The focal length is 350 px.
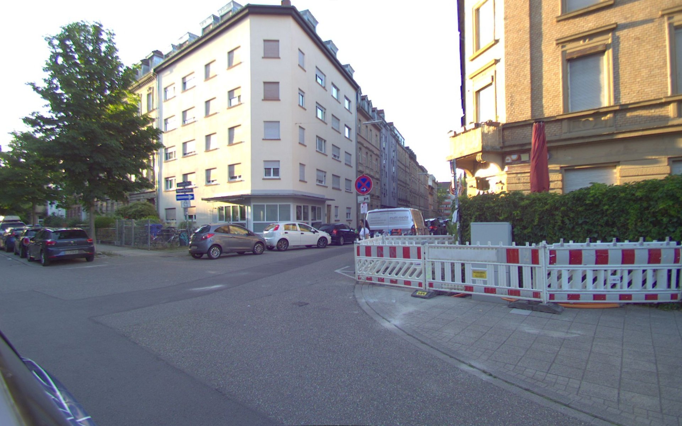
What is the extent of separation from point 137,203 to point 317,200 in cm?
1738

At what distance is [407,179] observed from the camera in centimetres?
7539

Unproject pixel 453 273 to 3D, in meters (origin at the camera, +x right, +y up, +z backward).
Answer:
(2.77, -1.42, -8.34)

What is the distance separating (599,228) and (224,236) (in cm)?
1305

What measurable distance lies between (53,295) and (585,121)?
16.3m

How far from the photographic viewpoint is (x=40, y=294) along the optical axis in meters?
7.51

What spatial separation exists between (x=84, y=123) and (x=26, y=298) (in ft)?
32.5

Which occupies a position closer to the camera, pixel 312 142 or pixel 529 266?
pixel 529 266

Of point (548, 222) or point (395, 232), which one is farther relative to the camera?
point (395, 232)

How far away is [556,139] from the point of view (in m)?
12.7

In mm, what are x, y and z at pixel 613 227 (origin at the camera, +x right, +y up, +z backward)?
(4970, -267, -6340)

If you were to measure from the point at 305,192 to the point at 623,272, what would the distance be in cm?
2300

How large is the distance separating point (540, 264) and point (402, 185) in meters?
64.7

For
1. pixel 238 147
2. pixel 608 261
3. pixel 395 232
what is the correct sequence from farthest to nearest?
pixel 238 147 → pixel 395 232 → pixel 608 261

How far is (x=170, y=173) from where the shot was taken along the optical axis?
1314 inches

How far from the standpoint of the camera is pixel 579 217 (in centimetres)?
671

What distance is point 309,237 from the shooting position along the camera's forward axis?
19.4 metres

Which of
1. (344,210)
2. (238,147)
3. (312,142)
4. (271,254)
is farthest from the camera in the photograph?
(344,210)

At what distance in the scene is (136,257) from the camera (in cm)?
1697

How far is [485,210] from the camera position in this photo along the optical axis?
773 cm

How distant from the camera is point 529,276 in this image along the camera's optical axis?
19.9 feet

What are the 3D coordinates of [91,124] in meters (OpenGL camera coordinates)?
(-10.76, 3.74, -15.62)

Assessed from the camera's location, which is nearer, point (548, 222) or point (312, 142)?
point (548, 222)
